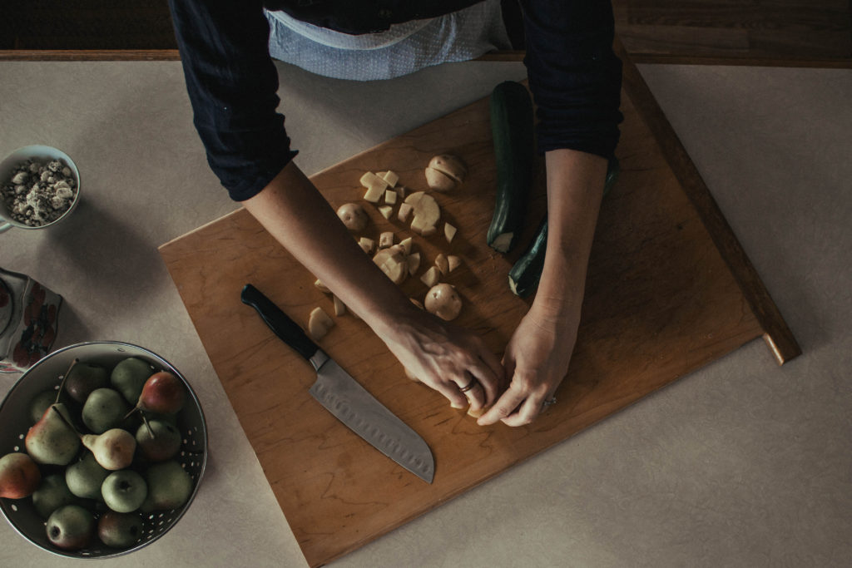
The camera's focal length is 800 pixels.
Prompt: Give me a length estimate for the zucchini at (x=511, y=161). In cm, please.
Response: 20

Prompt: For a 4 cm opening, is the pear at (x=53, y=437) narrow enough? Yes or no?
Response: no

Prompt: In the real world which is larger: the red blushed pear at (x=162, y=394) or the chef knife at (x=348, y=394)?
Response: chef knife

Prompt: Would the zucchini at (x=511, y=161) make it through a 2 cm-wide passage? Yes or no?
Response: no

